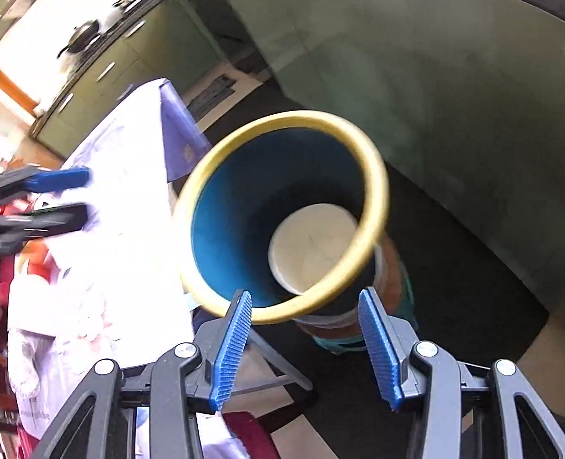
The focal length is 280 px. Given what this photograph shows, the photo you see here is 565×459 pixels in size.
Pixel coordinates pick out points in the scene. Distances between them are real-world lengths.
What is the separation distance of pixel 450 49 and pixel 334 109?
624 millimetres

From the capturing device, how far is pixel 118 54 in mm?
1279

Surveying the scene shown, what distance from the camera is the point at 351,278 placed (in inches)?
8.07

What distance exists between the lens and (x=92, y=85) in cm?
131.0

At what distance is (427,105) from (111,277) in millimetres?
592

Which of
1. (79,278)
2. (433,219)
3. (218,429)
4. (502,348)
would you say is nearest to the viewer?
(218,429)

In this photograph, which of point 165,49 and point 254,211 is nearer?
point 254,211

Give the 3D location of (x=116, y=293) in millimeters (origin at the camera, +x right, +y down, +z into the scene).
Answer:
(-176, 67, 254)

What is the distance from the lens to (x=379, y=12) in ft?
1.143

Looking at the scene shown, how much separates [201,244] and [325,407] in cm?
70.5

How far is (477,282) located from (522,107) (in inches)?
23.33

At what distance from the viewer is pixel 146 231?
0.942 feet

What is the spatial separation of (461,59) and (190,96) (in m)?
1.853

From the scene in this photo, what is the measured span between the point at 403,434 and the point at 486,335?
1.250 feet

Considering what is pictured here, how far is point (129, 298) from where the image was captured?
0.805 feet

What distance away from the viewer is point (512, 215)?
442mm

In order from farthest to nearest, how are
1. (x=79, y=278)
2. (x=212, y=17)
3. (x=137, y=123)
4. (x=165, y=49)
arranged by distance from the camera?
(x=165, y=49) → (x=212, y=17) → (x=137, y=123) → (x=79, y=278)

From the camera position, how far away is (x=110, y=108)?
1490 millimetres

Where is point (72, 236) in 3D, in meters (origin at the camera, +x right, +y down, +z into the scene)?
(-0.313, 0.011, 0.331)

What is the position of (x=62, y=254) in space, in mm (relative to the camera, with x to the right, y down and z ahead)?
(-329, 37, 321)

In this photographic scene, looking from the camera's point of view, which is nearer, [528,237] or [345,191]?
[345,191]

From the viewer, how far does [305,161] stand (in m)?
0.332

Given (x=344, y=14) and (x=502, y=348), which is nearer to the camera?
(x=344, y=14)
